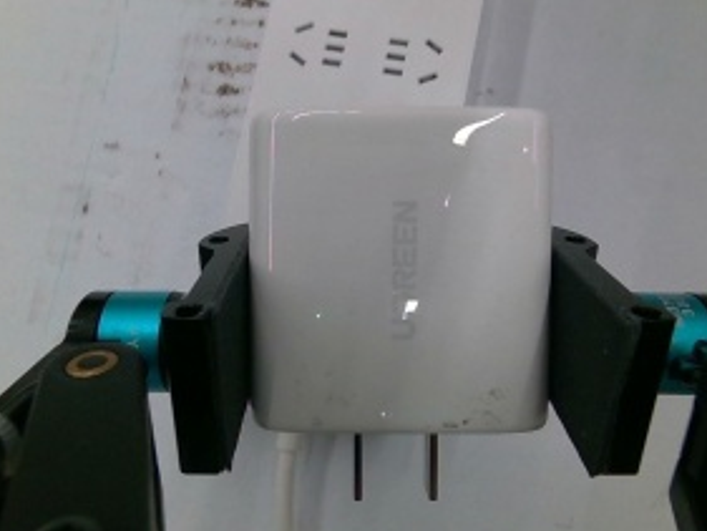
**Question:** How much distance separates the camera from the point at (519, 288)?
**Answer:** Somewhere near 3.0 in.

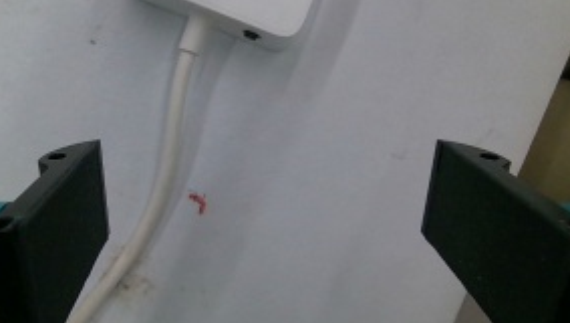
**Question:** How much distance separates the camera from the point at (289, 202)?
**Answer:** Somewhere near 8.7 in.

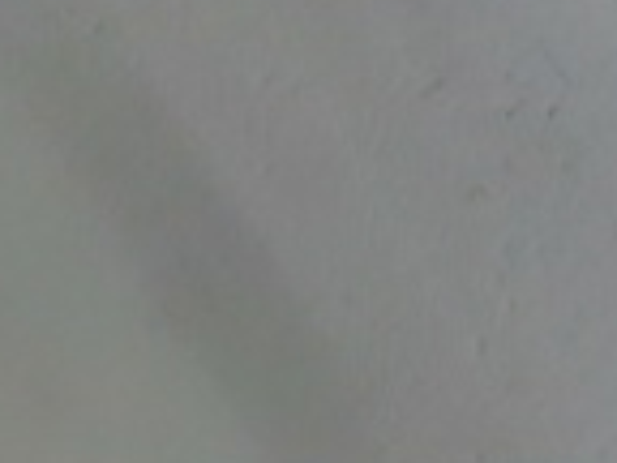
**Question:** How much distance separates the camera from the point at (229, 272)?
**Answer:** Somewhere near 8.6 in.

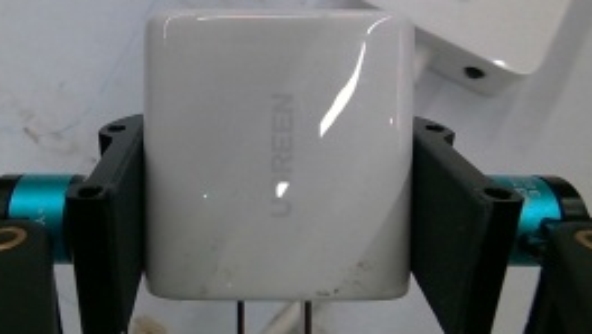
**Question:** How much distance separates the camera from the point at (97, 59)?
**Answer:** Somewhere near 8.8 in.

